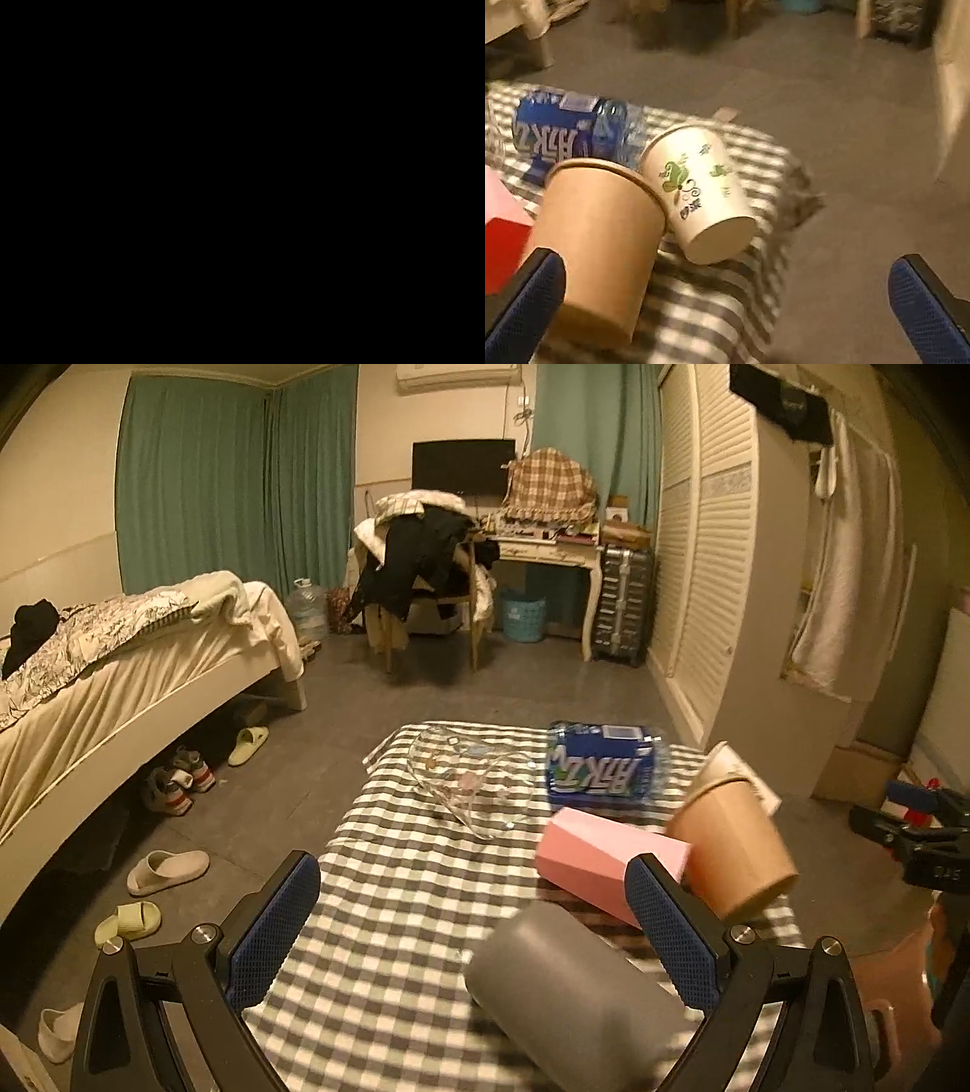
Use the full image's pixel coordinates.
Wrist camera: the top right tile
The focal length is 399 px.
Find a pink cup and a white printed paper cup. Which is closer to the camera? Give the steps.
Pink cup: at (488, 223), depth ~ 21.0 cm
White printed paper cup: at (700, 190), depth ~ 25.7 cm
Compare the depths: 21.0 < 25.7
Answer: pink cup
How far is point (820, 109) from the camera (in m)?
1.42
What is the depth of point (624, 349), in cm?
21.6
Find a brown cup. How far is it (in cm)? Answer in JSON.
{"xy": [599, 241], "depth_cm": 20.2}
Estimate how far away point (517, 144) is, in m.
0.32
